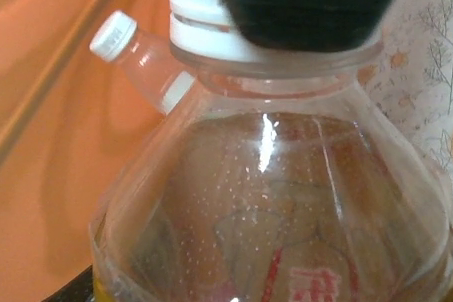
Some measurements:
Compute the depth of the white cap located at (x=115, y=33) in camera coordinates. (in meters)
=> Estimated at 0.297 m.
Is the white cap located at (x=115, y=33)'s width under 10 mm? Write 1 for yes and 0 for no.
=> 0
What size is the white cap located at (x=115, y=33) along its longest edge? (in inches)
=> I'd guess 1.5 in.
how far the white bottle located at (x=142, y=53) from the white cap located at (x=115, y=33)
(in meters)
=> Around 0.027 m.
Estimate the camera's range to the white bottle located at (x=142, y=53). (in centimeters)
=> About 31.4 cm.
